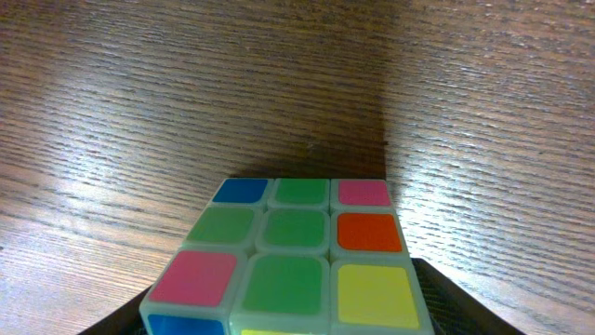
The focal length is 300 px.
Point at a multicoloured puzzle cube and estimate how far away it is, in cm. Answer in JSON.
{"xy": [290, 265], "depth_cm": 6.7}
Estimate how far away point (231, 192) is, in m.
0.094
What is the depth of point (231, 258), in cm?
6.9
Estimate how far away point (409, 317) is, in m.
0.056
